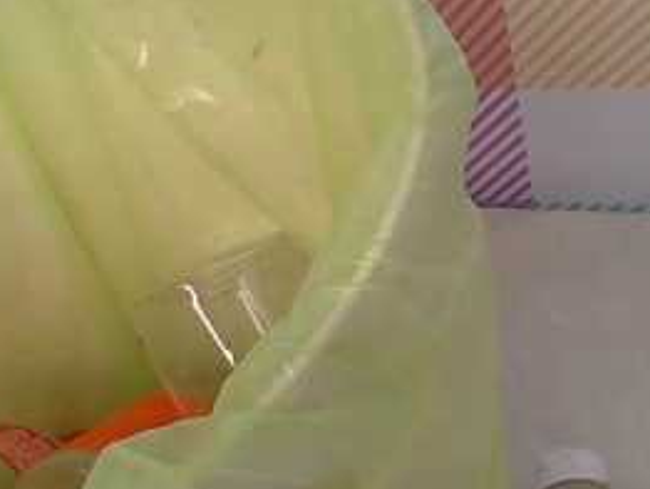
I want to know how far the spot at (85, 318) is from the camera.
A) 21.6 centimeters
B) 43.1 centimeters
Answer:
B)
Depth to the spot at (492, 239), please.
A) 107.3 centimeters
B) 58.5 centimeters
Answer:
B)
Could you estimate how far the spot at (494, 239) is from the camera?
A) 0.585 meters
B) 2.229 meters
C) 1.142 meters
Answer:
A)
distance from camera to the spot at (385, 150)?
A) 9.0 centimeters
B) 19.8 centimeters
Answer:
B)
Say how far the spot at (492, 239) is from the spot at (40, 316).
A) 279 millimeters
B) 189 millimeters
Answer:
A)
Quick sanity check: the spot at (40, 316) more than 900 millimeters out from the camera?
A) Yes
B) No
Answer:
B)
